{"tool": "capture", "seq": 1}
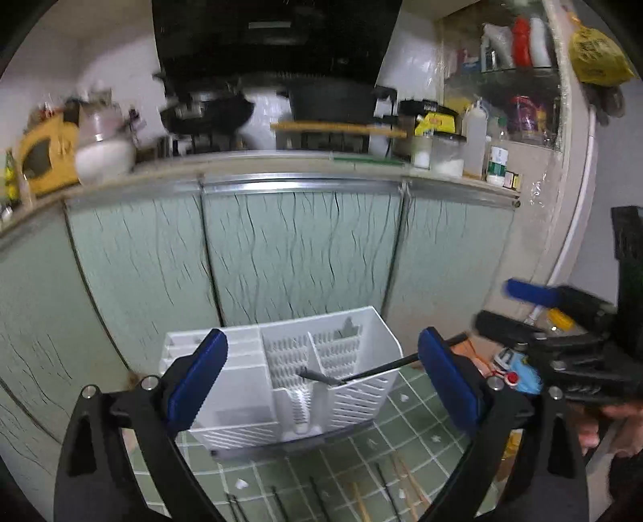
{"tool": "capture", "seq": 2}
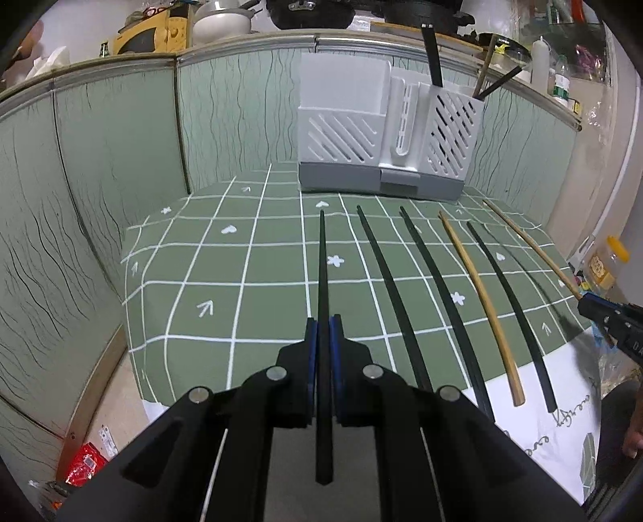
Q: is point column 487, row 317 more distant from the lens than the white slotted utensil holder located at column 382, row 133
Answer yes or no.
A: no
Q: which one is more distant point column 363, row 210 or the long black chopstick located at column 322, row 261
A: point column 363, row 210
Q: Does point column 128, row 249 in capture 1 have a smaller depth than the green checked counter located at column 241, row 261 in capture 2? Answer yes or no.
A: no
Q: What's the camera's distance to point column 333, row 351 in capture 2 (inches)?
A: 3.7
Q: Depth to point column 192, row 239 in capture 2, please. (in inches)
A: 8.6
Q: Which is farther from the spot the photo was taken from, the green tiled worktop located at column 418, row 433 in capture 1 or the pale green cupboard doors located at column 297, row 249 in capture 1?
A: pale green cupboard doors
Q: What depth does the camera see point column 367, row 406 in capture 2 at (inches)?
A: 2.6
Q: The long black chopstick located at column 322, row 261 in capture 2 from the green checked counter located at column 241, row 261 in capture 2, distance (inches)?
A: 2.7
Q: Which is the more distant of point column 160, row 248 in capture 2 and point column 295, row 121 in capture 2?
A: point column 295, row 121 in capture 2
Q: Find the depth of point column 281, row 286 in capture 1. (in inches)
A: 23.7
